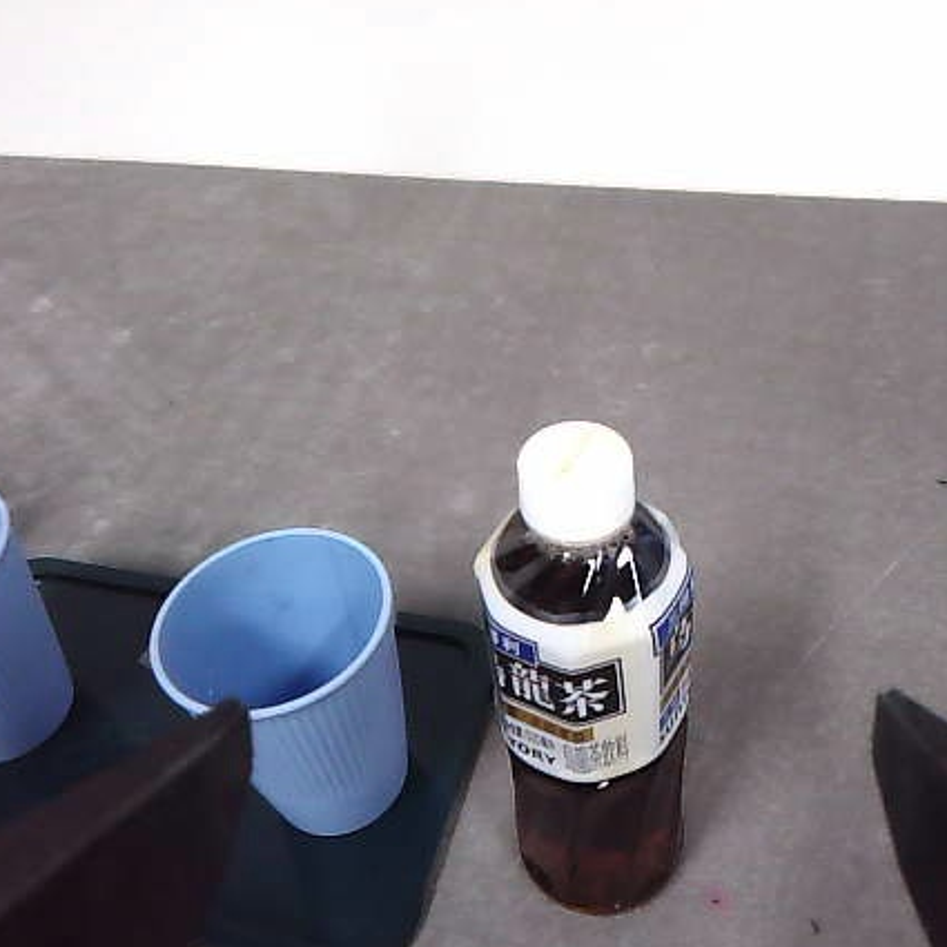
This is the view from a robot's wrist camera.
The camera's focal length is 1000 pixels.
<question>In 3D, how far are the fingertips from the oolong bottle at 587,669?
(a) 0.092 meters
(b) 0.148 meters</question>
<answer>b</answer>
